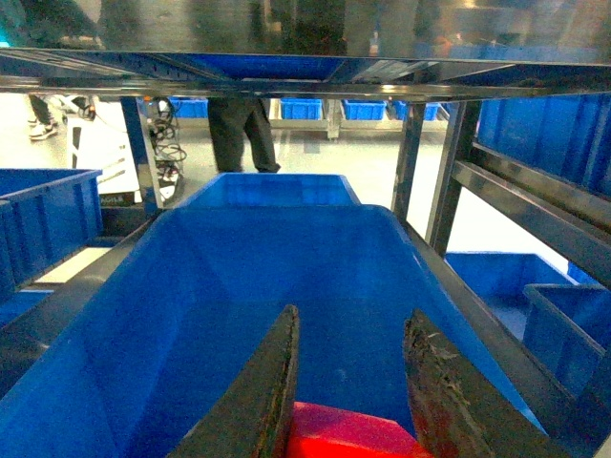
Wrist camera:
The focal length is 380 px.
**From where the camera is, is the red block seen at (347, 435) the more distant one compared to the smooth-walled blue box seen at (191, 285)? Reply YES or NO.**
NO

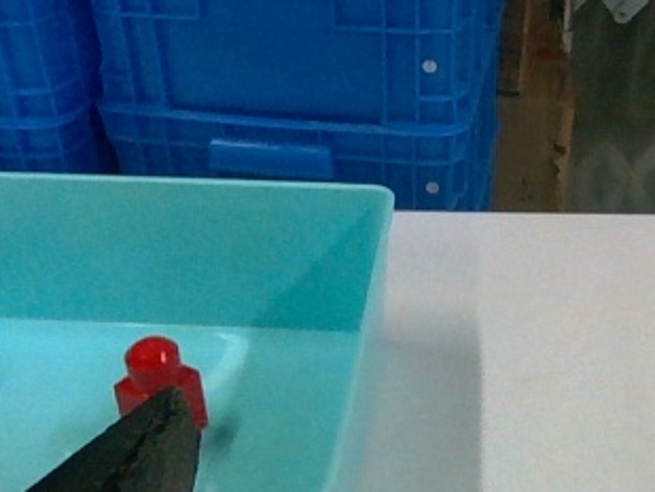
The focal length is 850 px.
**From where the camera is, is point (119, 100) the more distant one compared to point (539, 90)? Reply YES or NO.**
NO

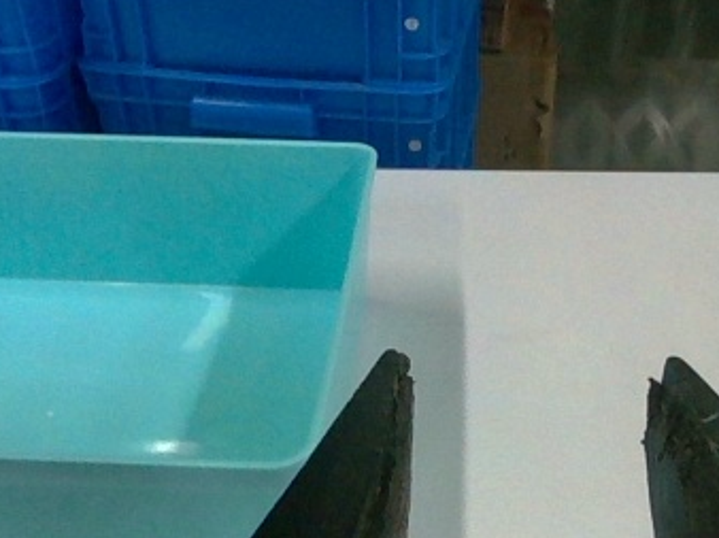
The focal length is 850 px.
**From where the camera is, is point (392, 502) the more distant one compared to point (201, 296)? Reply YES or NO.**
NO

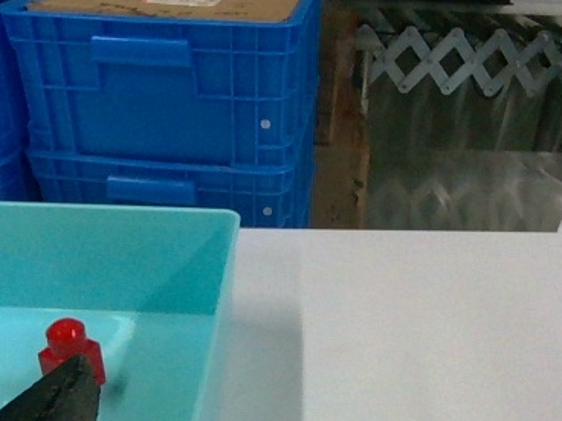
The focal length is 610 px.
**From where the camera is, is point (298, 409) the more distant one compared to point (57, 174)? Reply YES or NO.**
NO

